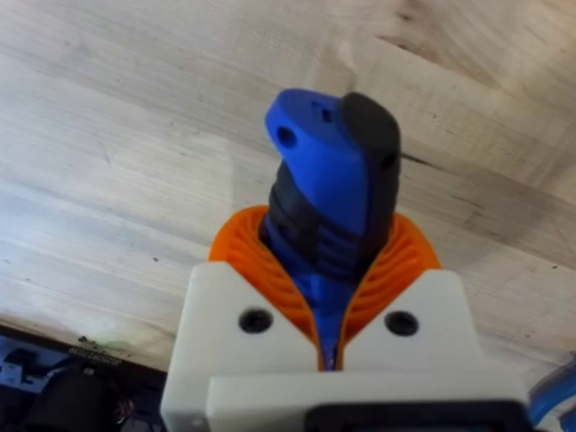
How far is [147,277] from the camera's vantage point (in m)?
0.358

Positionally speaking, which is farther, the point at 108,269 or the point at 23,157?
the point at 108,269

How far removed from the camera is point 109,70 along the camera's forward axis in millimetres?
272

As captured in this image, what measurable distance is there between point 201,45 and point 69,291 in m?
0.234

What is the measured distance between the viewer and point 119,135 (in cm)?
29.4

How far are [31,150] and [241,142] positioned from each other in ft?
0.467

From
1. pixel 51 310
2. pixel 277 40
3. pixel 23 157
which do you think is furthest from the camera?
pixel 51 310

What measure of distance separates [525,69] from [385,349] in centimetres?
21.6

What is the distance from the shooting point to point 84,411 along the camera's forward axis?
1.215 feet

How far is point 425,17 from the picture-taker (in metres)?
0.240

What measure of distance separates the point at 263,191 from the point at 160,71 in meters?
0.100

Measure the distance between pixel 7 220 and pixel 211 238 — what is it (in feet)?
0.492

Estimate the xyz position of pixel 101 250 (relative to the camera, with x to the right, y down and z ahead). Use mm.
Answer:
(-142, 26, 347)

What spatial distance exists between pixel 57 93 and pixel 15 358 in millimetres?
248

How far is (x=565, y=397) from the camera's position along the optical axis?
0.378m

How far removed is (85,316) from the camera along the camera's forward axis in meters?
0.386

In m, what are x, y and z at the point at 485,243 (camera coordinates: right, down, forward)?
(0.145, 0.020, 0.315)

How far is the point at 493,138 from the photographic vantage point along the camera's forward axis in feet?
0.897

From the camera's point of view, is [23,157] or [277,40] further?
[23,157]

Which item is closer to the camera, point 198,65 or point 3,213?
point 198,65

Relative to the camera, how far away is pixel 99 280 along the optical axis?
1.190 ft

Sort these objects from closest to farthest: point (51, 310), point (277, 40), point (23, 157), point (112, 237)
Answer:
point (277, 40) < point (23, 157) < point (112, 237) < point (51, 310)

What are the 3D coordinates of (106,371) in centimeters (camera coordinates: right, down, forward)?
(-15.9, 13.7, 39.9)
